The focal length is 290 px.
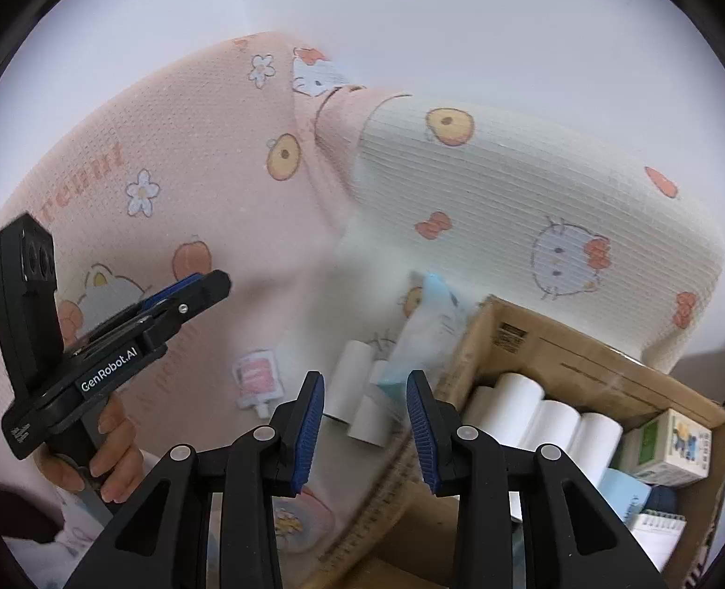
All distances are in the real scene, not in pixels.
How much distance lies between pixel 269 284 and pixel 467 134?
0.35 m

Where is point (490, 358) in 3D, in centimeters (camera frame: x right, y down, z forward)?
(10.5, 5.1, 21.6)

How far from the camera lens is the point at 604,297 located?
0.28 meters

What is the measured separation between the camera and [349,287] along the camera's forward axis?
44.6cm

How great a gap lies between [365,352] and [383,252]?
160mm

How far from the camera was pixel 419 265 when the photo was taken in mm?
435

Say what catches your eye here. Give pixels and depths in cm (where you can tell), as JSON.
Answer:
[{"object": "pink cartoon-print cloth", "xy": [175, 151]}, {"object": "small pink pouch", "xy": [257, 378]}, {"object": "small green-and-white carton", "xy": [676, 450]}, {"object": "blue-and-white packet", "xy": [423, 333], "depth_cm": 31.9}, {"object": "white printed cushion", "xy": [526, 198], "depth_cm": 27.3}, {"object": "cardboard box", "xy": [573, 357], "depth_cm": 16.2}]

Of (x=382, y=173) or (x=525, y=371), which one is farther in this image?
(x=382, y=173)

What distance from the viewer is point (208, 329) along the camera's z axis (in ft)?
1.23

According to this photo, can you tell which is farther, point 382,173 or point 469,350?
point 382,173

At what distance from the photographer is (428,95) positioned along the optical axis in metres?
0.27

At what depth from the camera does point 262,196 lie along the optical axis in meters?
0.40

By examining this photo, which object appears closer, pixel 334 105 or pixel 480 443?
pixel 480 443

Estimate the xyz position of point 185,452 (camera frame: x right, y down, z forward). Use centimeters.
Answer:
(-5.2, 4.6, 6.3)

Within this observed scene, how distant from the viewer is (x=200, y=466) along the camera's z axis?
2.50 inches

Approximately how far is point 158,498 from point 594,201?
0.38m

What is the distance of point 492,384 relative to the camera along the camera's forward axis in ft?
0.77

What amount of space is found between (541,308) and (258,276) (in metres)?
0.43
